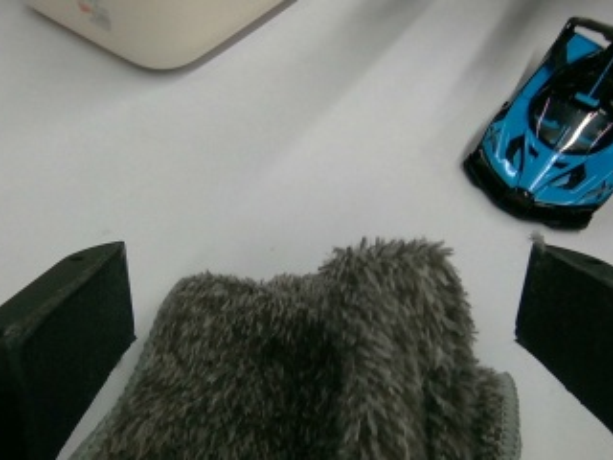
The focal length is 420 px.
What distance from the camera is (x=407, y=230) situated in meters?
0.210

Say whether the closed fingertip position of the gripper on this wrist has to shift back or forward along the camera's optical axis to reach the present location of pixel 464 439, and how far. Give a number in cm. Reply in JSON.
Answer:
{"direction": "back", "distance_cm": 2.6}

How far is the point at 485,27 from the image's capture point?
0.317 metres

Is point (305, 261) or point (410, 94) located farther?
point (410, 94)

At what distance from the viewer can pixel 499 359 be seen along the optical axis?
0.577ft

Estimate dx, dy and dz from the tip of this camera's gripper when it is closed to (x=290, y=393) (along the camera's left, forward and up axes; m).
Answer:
(0.009, 0.007, -0.040)

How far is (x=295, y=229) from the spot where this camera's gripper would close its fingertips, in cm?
9.3

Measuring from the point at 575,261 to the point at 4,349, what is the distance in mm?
99

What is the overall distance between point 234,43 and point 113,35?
8.1 centimetres

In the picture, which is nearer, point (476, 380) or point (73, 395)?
point (73, 395)

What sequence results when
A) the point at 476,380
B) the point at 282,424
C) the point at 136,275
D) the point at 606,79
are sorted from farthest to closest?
the point at 606,79, the point at 136,275, the point at 282,424, the point at 476,380

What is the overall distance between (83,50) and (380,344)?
0.293 meters

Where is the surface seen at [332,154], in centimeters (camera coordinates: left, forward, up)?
(-1.4, 23.6, 4.3)

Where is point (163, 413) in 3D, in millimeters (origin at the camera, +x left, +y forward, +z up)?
(42, 120, -54)

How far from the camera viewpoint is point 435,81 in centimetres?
27.7

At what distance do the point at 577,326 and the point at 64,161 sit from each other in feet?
0.784

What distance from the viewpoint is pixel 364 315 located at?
3.60 inches

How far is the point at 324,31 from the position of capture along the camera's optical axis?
303 mm

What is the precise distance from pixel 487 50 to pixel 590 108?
0.326 ft

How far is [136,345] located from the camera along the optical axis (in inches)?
6.63

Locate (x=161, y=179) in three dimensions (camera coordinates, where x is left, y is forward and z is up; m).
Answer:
(0.078, 0.219, 0.027)

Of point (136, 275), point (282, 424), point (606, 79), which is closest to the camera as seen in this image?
point (282, 424)

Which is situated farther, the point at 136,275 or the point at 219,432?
the point at 136,275

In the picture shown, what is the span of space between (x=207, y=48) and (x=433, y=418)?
256 mm

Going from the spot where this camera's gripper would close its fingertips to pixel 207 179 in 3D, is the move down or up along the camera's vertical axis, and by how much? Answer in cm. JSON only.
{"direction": "up", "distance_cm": 3.5}

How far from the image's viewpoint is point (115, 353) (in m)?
0.084

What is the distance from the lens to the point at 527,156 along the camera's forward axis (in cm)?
21.5
